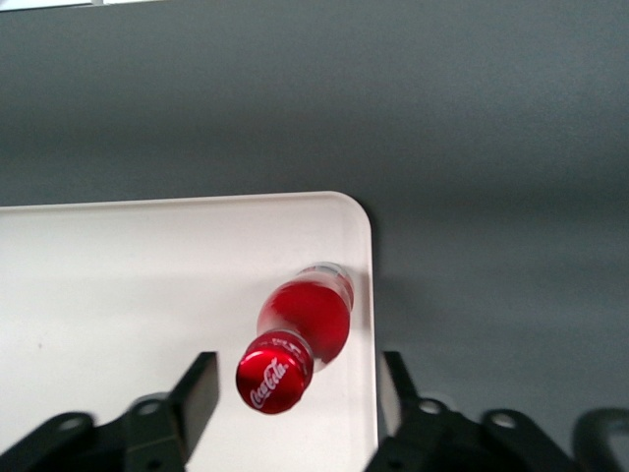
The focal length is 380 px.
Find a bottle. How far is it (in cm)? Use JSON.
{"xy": [305, 315], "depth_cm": 18.9}
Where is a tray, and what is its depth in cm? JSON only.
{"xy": [116, 290], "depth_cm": 34.3}
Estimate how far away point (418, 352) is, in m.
0.320
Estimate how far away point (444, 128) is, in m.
0.317
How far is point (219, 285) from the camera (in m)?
0.334
